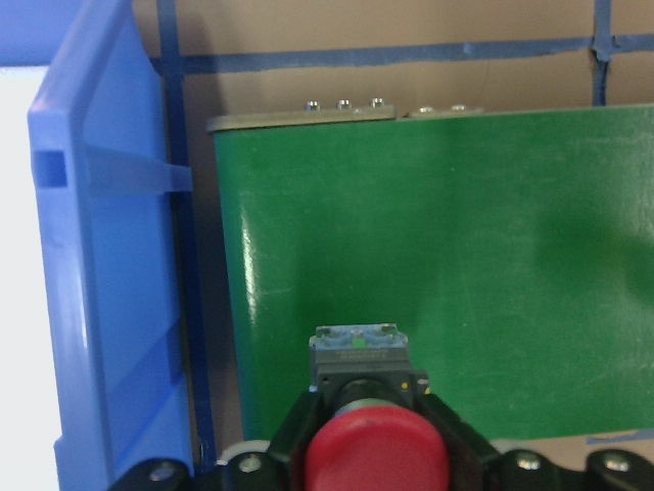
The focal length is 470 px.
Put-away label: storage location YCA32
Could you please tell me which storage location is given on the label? The storage location on the label is YCA32.
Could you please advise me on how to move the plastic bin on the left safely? Please hold it firmly by its rim with both hands and keep it level so that nothing spills out.
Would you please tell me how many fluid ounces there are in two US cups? There are 16 US fluid ounces in two US cups.
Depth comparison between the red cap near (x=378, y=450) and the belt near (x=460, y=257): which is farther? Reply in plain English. Looks like the belt.
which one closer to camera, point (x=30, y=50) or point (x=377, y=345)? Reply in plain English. Point (x=377, y=345) is closest.
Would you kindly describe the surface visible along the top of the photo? It is a plain brown surface marked with strips of blue tape.
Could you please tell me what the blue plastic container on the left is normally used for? Holding or carrying items
